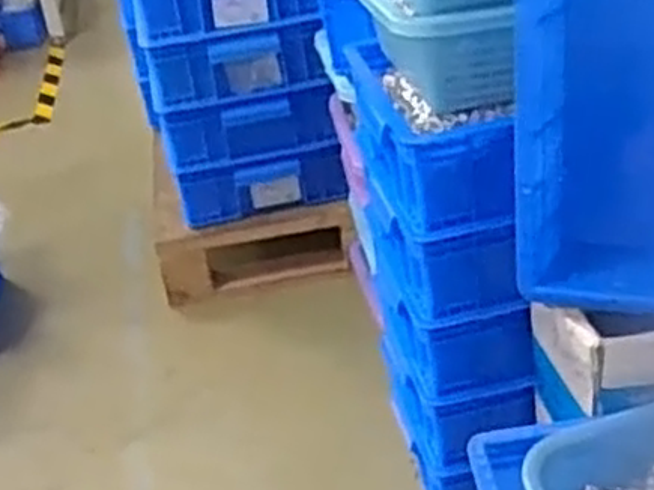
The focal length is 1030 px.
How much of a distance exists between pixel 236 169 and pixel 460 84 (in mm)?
727

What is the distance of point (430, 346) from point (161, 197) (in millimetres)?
873

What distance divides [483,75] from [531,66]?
14.6 cm

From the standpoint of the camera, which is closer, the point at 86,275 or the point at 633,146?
the point at 633,146

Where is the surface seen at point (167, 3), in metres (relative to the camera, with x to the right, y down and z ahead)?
(-0.232, -0.350, 1.569)

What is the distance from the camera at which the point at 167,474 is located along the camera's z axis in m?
1.47

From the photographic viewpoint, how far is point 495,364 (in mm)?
1134

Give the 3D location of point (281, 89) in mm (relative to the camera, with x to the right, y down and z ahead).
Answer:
(-70, -243, 1668)

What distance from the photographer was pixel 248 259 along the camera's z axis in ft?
5.80

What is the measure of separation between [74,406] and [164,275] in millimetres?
282

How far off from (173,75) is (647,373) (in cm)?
97.7

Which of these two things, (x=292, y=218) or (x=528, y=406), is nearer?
(x=528, y=406)

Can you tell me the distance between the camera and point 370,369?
164.2 centimetres

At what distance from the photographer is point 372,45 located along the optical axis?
1.21 metres

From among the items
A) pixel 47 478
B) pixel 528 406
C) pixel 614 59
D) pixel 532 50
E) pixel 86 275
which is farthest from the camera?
pixel 86 275

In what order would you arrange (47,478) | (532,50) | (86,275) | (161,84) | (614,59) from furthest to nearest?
1. (86,275)
2. (161,84)
3. (47,478)
4. (614,59)
5. (532,50)

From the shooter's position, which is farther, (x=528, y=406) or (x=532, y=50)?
(x=528, y=406)

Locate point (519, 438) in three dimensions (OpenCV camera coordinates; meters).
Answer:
(0.170, 0.171, 0.889)

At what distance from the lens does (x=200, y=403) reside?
1.60 m

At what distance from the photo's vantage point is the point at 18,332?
173.4 centimetres

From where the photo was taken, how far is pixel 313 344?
1.70 metres

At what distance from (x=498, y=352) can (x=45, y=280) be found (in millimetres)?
1014

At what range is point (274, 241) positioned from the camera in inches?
69.34
